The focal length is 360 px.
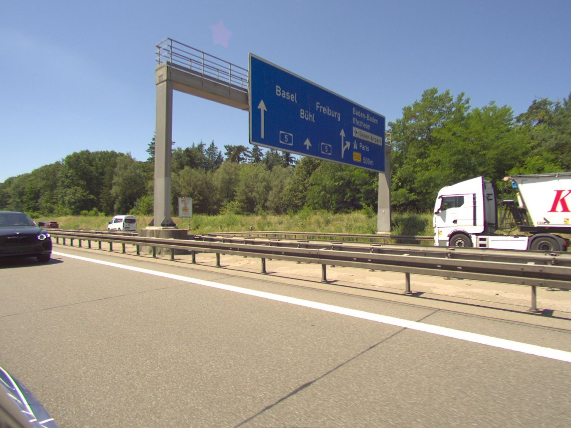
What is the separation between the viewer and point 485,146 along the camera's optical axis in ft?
113

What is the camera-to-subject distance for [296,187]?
51.5 m

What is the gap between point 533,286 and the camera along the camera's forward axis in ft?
16.7

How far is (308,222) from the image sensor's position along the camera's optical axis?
3662 cm

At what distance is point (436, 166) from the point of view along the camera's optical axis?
34.0m

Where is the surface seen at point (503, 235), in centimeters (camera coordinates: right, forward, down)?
(1075, 1713, 102)

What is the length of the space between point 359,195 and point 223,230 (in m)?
17.1

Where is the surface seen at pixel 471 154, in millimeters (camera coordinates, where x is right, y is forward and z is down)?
(18530, 34612, -5732)

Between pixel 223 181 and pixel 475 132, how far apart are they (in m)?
54.5

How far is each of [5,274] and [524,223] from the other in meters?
19.5

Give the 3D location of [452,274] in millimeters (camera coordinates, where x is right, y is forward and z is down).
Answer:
(2699, 5633, 945)

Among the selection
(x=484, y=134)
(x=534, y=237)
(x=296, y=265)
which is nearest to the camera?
(x=296, y=265)

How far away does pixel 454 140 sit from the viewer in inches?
1548

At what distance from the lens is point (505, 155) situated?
3283 cm

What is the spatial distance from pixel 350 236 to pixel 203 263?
66.0 feet

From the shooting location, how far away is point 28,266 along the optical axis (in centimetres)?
1151

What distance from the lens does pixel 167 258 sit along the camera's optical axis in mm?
12991

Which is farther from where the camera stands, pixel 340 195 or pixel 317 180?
pixel 317 180

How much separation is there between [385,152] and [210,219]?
28.6 m

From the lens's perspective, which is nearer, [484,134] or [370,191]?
[484,134]

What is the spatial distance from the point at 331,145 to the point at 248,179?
54099 mm

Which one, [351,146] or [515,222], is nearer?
[515,222]

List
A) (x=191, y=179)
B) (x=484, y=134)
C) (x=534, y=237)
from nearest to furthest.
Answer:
(x=534, y=237), (x=484, y=134), (x=191, y=179)
